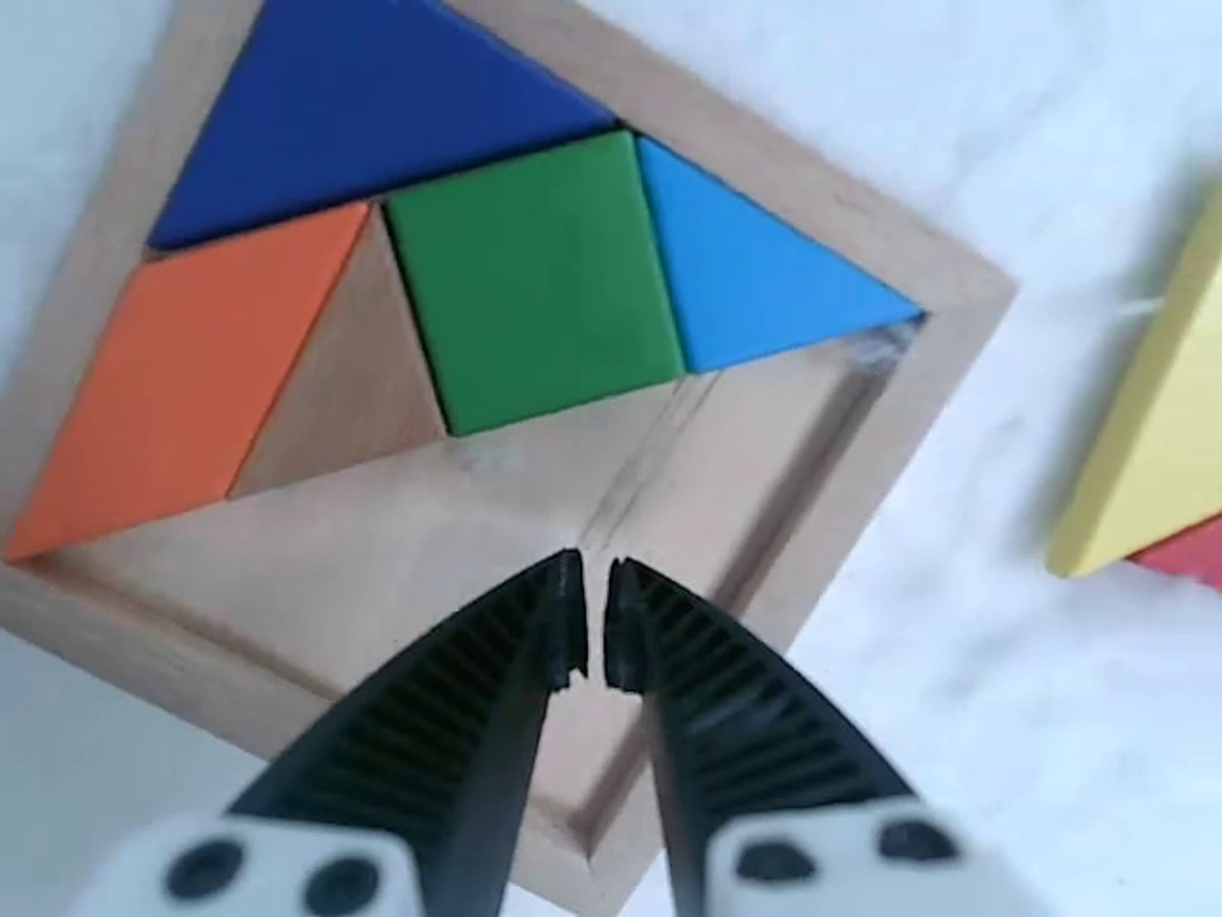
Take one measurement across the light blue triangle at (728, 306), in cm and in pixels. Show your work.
Actual span ≈ 2.5 cm
Edges: (691, 367), (780, 222)
Apparent span = √((780 − 691)² + (367 − 222)²) = 170 px
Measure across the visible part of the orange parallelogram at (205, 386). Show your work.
Actual span ≈ 2.7 cm
Edges: (104, 335), (268, 419)
Apparent span = √((268 − 104)² + (419 − 335)²) = 184 px
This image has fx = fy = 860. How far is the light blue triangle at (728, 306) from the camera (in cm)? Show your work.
Distance from the camera = focal length × actual span ÷ apparent span = 860 × 2.5 ÷ 170 = 12.6 cm
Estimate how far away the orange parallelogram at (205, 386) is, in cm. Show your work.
Distance from the camera = focal length × actual span ÷ apparent span = 860 × 2.7 ÷ 184 = 12.6 cm
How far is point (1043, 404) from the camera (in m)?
0.144
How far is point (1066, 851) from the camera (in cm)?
15.8
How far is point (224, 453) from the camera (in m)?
0.133
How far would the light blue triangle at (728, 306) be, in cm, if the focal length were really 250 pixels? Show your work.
Distance from the camera = focal length × actual span ÷ apparent span = 250 × 2.5 ÷ 170 = 3.7 cm
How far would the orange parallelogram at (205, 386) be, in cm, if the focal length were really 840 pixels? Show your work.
Distance from the camera = focal length × actual span ÷ apparent span = 840 × 2.7 ÷ 184 = 12.3 cm
